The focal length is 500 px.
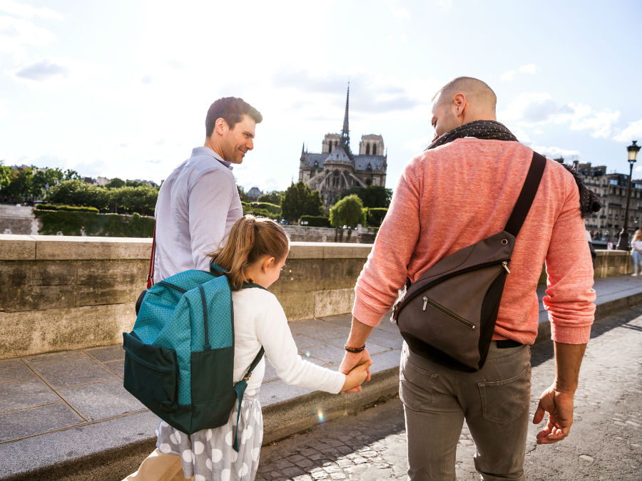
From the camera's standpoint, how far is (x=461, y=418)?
63.3 inches

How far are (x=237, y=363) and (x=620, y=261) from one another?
70.5ft

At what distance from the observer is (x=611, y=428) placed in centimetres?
390

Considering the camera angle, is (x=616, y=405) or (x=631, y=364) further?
(x=631, y=364)

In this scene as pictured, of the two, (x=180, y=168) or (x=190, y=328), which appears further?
(x=180, y=168)

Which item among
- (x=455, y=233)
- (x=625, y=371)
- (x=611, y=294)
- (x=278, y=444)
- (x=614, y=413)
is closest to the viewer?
(x=455, y=233)

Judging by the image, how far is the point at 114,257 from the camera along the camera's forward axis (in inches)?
184

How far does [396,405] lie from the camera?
4.28m

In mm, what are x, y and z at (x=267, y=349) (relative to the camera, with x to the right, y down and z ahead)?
(-187, 383, 1747)

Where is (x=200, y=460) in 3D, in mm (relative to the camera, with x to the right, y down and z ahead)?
(-435, 794, 1791)

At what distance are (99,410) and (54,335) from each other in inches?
61.6

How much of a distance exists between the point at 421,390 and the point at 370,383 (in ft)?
9.50

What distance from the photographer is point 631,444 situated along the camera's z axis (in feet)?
11.9

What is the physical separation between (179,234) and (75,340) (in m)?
2.75

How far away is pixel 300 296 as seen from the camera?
21.5ft

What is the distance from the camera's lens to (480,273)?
57.6 inches

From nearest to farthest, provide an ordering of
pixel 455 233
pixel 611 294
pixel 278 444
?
pixel 455 233 → pixel 278 444 → pixel 611 294

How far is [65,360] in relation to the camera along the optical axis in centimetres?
417

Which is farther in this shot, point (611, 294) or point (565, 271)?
point (611, 294)

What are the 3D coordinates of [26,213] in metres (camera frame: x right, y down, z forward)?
(-24.24, -2.23, 40.88)

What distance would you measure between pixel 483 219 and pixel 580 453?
2.75 meters

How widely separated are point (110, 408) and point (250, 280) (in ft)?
6.56

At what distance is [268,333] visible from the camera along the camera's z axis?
5.67ft
